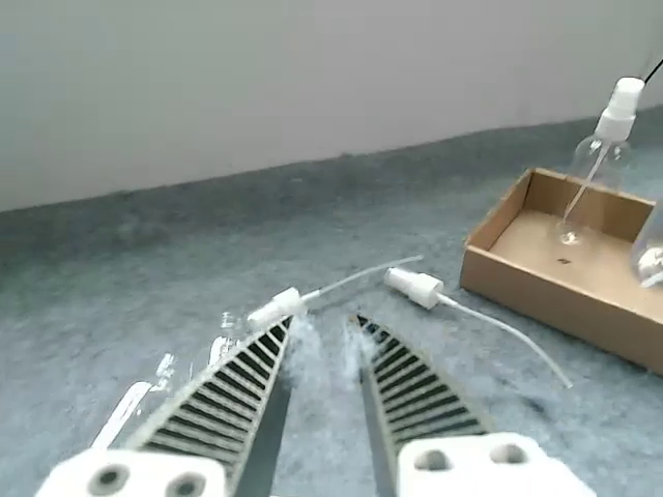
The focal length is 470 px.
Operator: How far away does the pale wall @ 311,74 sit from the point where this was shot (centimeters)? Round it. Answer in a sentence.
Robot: The range from the camera to the pale wall @ 311,74 is 48 cm.
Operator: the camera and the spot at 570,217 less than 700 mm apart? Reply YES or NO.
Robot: YES.
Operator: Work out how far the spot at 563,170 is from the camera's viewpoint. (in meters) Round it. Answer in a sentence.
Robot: Looking through the camera, the spot at 563,170 is about 0.50 m away.
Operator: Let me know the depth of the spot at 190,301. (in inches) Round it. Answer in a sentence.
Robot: In this image, the depth of the spot at 190,301 is roughly 14 in.
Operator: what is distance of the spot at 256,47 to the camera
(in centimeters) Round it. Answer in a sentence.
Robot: The depth of the spot at 256,47 is 45 cm.
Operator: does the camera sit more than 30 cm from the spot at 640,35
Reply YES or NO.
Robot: YES.
